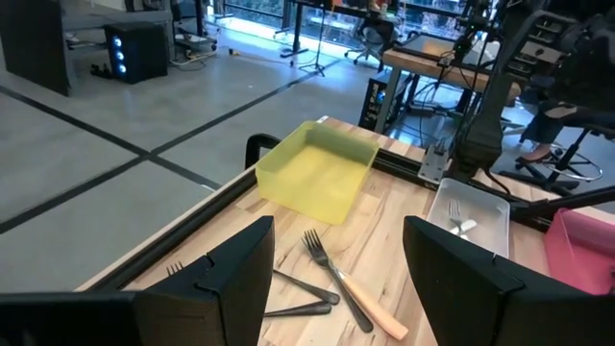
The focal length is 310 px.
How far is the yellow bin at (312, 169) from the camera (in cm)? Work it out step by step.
Real size ~ 20.1 cm
Opposite edges: (272, 150), (360, 186)
Apparent size = sqrt((360 - 272)**2 + (186 - 150)**2) = 95 px
Depth = focal length * real size / apparent size = 310 * 20.1 / 95 = 65.6 cm
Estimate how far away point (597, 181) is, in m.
2.467
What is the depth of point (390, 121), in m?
2.538
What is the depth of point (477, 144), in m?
0.596
